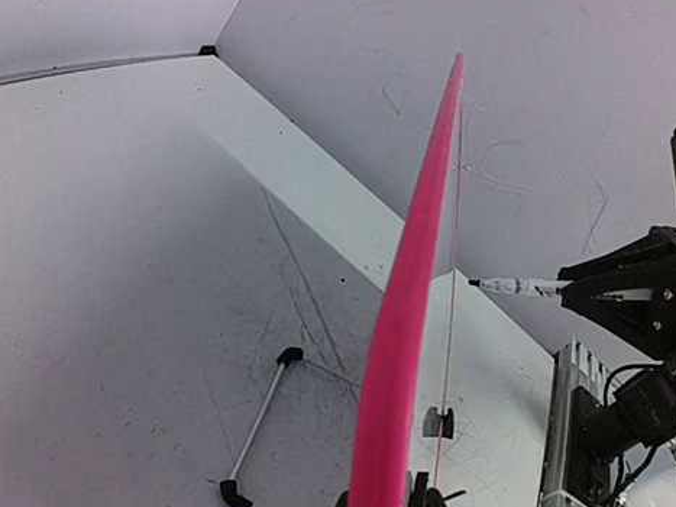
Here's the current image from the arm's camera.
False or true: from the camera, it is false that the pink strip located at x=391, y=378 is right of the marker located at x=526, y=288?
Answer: true
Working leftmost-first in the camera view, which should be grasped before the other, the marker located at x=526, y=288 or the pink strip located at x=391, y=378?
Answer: the pink strip
